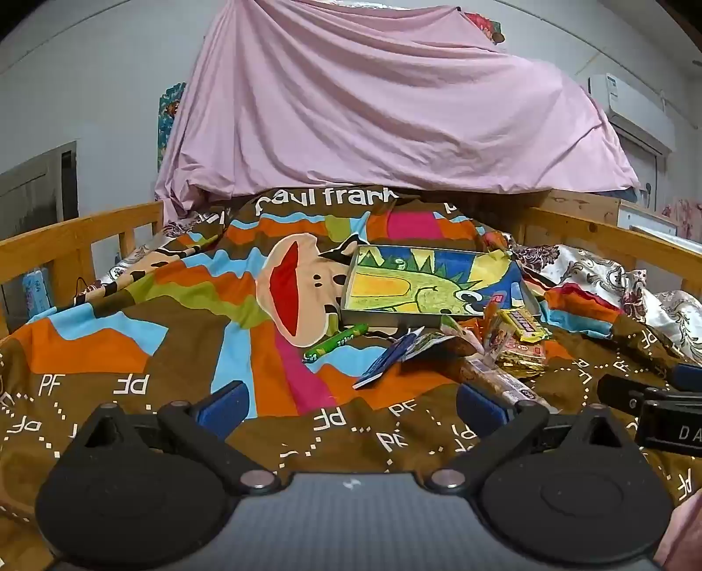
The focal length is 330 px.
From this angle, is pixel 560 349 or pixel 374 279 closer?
pixel 560 349

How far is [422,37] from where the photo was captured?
3.169 ft

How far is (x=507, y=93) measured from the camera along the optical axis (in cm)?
74.8

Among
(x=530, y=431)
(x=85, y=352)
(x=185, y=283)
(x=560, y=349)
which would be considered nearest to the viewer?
(x=530, y=431)

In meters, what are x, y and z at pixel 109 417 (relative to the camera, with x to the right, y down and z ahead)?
(-0.070, 0.032, 0.070)

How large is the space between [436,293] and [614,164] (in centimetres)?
79.0

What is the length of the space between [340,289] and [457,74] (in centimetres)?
76.9

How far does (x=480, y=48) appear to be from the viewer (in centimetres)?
91.3

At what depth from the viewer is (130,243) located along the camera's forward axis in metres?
0.631

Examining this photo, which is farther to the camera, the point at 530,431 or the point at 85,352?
the point at 85,352

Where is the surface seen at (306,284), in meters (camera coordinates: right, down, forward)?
(-0.088, -0.039, 0.601)

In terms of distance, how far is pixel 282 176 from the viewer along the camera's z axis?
90.7cm

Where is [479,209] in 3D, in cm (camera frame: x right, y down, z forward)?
(47.2, -35.8, 112.0)

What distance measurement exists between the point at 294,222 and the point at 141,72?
3.582ft

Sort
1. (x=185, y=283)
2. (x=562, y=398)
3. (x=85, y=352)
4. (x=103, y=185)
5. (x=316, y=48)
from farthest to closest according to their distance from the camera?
(x=103, y=185), (x=316, y=48), (x=185, y=283), (x=562, y=398), (x=85, y=352)

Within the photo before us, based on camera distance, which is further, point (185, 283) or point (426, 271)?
point (426, 271)

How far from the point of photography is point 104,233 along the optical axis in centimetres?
51.0

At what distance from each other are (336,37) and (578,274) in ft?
3.317

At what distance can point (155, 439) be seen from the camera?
0.255 ft

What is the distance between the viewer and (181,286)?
1.499 ft

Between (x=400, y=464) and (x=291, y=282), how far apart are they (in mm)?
429

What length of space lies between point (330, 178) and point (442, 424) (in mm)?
760

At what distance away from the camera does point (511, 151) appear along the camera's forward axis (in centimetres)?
80.3
